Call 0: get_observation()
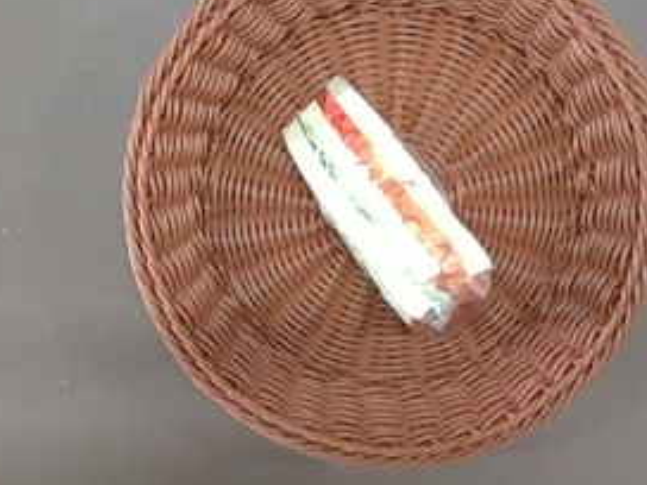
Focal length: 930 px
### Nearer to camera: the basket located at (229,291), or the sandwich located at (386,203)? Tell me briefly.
The sandwich is in front.

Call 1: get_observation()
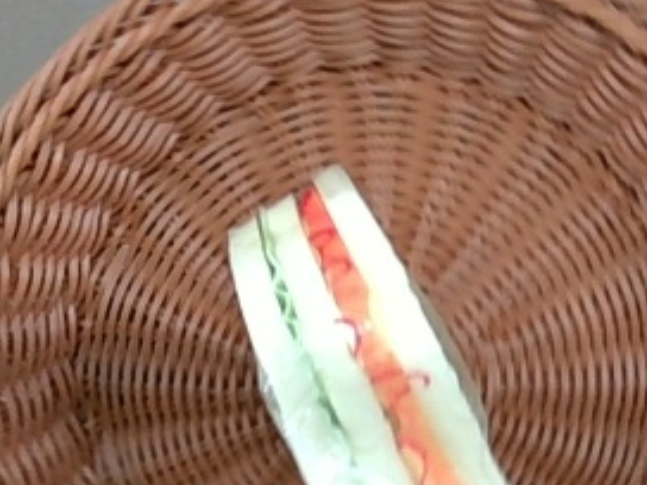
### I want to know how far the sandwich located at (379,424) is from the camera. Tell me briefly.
Maybe 243 millimetres.

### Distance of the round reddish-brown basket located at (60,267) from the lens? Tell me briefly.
Maybe 320 millimetres.

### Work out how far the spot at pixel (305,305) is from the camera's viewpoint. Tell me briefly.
Its depth is about 273 millimetres.

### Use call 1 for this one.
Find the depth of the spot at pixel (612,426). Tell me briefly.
I'd say 325 millimetres.

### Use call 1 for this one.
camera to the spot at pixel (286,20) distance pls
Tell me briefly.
The depth is 302 millimetres.

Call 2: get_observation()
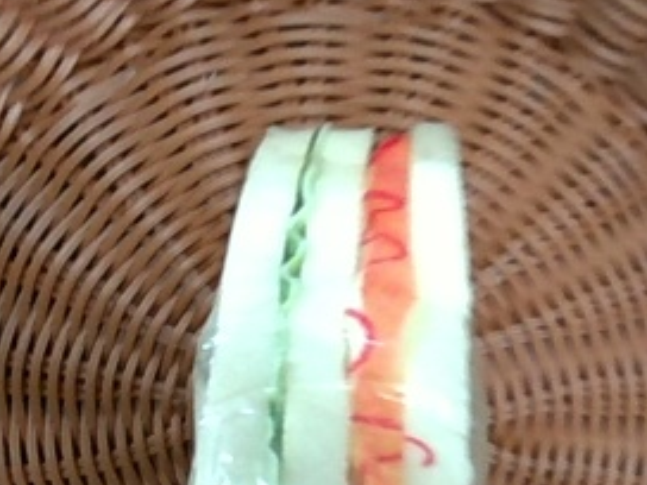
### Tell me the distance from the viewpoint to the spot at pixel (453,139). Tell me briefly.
Somewhere near 218 millimetres.

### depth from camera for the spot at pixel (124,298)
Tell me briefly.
I'd estimate 241 millimetres.

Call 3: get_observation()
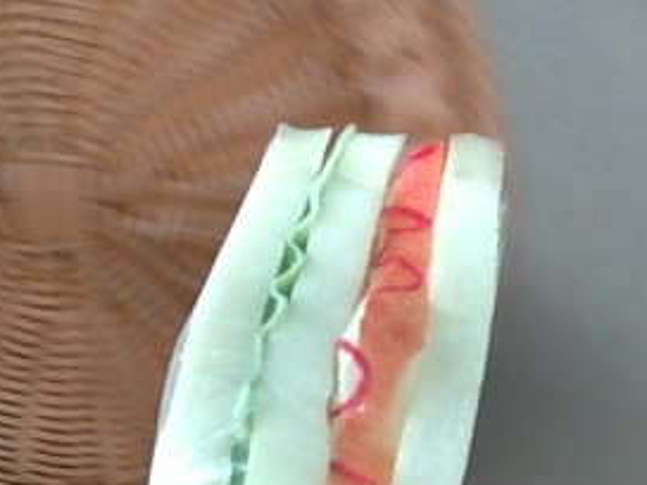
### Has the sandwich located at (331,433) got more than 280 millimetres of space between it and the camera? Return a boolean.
false

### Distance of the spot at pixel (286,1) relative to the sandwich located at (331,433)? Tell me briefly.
Approximately 195 millimetres.

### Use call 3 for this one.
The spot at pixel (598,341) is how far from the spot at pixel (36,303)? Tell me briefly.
~199 millimetres

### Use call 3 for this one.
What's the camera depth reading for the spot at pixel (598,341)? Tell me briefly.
Its depth is about 323 millimetres.

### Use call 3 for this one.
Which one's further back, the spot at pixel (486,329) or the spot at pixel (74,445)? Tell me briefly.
The spot at pixel (74,445), by depth.

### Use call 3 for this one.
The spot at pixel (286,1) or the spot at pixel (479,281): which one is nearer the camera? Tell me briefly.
That would be the spot at pixel (479,281).

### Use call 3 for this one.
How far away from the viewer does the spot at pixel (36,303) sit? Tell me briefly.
Looks like 329 millimetres.

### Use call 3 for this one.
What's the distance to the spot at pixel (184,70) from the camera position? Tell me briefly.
Somewhere near 313 millimetres.

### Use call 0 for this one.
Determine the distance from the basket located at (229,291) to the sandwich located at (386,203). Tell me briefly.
134 millimetres or so.

